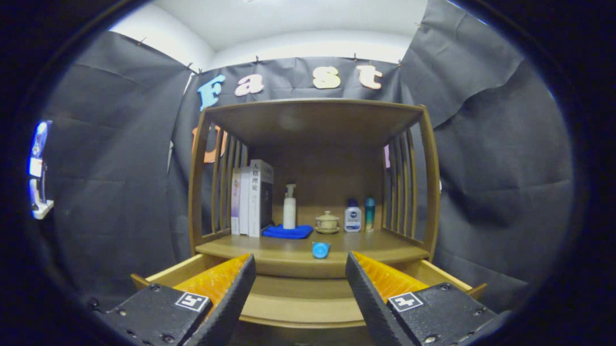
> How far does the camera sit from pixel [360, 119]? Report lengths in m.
0.448 m.
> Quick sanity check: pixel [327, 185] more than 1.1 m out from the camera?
No.
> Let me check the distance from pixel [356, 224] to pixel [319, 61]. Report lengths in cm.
130.5 cm.
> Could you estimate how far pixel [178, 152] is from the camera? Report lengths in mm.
1016 mm.
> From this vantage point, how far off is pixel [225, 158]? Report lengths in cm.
50.3 cm.
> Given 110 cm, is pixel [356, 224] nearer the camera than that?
Yes.
